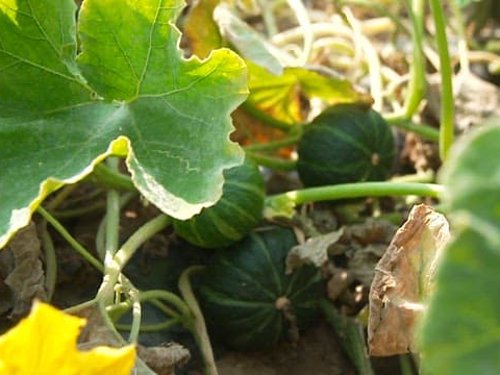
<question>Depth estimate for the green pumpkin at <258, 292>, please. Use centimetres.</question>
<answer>I'd say 154.2 cm.</answer>
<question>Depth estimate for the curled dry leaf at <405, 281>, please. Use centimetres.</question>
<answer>I'd say 132.1 cm.</answer>
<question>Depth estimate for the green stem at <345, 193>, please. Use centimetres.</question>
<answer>I'd say 150.0 cm.</answer>
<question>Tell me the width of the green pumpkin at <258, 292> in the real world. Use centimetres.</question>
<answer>12.3 cm or so.</answer>
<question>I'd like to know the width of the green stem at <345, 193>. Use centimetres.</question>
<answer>Best guess: 1.3 cm.</answer>
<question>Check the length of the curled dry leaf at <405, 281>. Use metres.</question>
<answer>Somewhere around 0.138 m.</answer>
